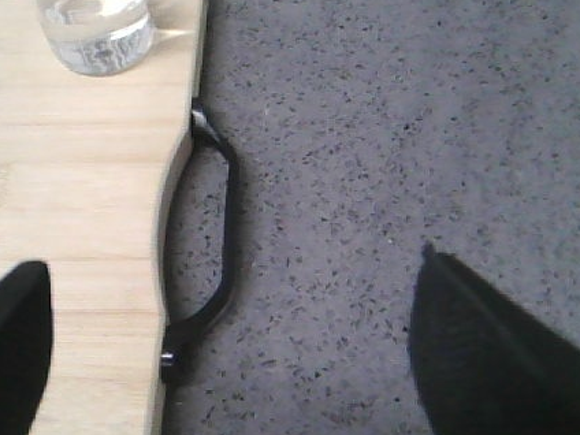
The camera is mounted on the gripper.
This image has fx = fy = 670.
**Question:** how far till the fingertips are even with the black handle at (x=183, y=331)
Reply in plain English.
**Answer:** 7.9 cm along the approach axis.

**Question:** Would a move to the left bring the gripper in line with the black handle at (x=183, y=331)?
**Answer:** Yes

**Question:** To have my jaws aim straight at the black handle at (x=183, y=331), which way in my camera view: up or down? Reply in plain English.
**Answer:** The gripper should go down.

